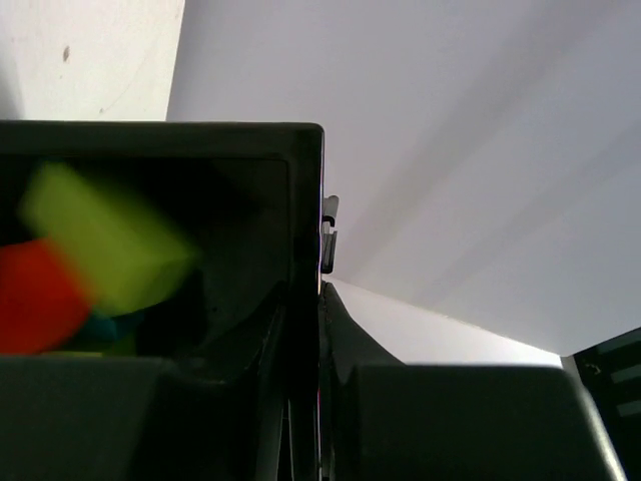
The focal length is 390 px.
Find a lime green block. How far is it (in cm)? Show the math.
Position in the image: (132, 258)
Edge pixels: (34, 176), (169, 296)
Apparent span = √((169 - 34)² + (296 - 176)²) = 181 px
Actual span ≈ 5.8 cm
Depth = focal length × actual span / apparent span = 390 × 5.8 / 181 = 12.5 cm
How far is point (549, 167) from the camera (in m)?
0.504
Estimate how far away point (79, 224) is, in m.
0.123
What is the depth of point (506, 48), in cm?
40.2
